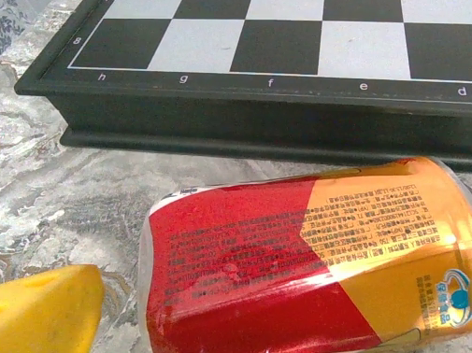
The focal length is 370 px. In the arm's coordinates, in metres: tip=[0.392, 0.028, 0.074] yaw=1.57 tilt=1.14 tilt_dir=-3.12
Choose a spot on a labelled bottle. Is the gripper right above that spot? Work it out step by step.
Labelled bottle: pixel (316, 262)
Going straight down, the gripper lands at: (283, 284)
Error right in the picture ≈ 0.008 m
Error up in the picture ≈ 0.005 m
Picture right, in the arm's axes = (cos(yaw), sin(yaw)) = (cos(1.57), sin(1.57)) = (0.001, 1.000)
Picture up, in the arm's axes = (-sin(yaw), cos(yaw)) = (-1.000, 0.001)
Move = error right × picture right + error up × picture up = 0.008 × (0.001, 1.000) + 0.005 × (-1.000, 0.001) = (-0.005, 0.008) m
Goal = tip + move = (0.392, 0.028) + (-0.005, 0.008) = (0.387, 0.036) m
Length of the move = √((-0.005)² + 0.008²) = 0.009 m
Lined up (within 0.02 m)? 0.009 < 0.02, so yes
